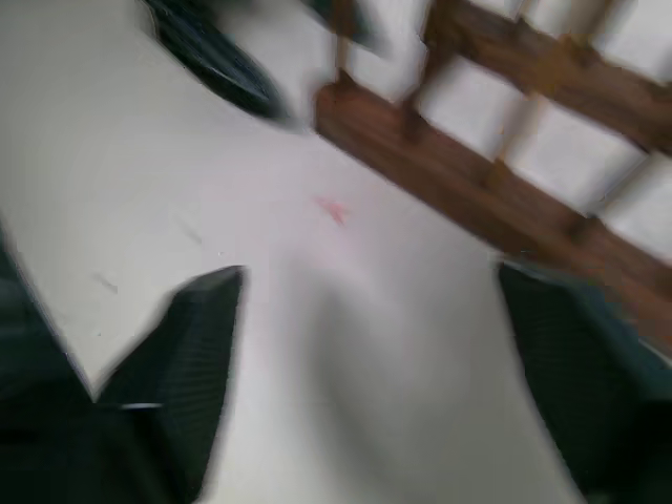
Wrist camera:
The distance between the lens and pixel (407, 271) is 6.5 inches.
In camera coordinates, pixel (486, 190) has a depth of 6.6 inches.
Pixel (303, 292) and pixel (340, 230) are 1.3 inches apart.
Relative to the camera, pixel (340, 230) sits at a depth of 6.8 inches.
The distance between the lens and pixel (417, 231) is 6.9 inches.
